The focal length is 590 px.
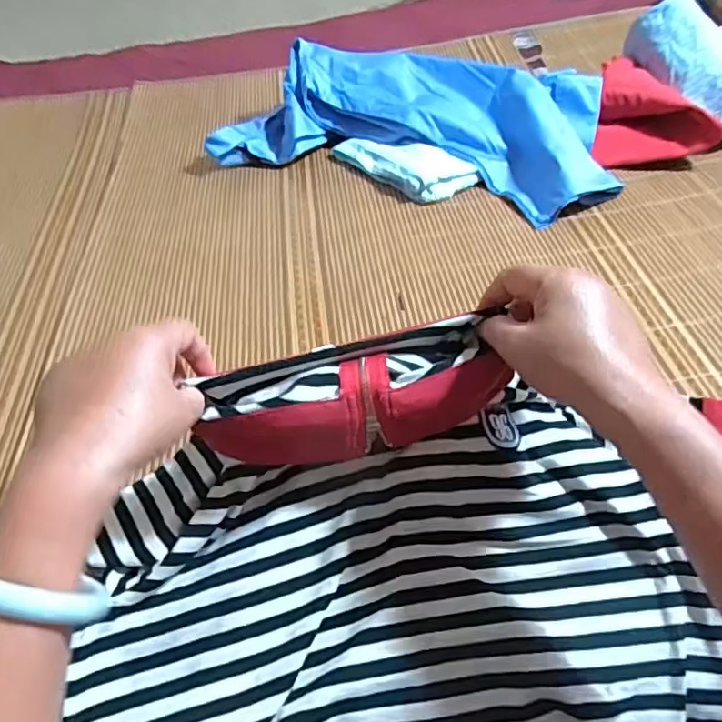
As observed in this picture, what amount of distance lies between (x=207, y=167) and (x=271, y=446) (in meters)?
0.613

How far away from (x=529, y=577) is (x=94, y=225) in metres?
0.678

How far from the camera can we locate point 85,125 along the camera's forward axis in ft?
3.101

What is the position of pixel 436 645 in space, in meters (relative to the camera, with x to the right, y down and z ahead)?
(0.052, 0.194, 0.405)

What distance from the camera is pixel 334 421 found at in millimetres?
396

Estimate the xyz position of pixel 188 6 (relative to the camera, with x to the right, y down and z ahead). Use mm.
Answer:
(-455, -936, 1568)

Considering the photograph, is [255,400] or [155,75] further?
[155,75]

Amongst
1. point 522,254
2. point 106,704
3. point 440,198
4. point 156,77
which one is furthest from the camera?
point 156,77

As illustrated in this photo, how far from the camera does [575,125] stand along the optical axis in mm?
809

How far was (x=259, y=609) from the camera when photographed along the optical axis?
1.384 ft

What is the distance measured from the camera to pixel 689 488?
11.73 inches

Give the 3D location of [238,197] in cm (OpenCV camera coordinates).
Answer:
(-16.8, -22.4, 81.5)

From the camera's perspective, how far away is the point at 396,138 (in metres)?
0.832

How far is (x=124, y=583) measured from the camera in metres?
0.432

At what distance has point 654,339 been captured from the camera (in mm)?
590

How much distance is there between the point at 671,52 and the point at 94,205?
0.823 meters

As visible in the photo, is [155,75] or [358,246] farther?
[155,75]

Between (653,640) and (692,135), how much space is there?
25.36 inches

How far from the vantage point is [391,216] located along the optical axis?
29.91 inches

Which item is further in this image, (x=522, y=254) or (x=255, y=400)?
(x=522, y=254)

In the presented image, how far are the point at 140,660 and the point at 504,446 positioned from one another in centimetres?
29.6

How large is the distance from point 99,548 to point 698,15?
960mm

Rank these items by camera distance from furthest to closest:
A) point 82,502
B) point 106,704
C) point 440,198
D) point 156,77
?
1. point 156,77
2. point 440,198
3. point 106,704
4. point 82,502
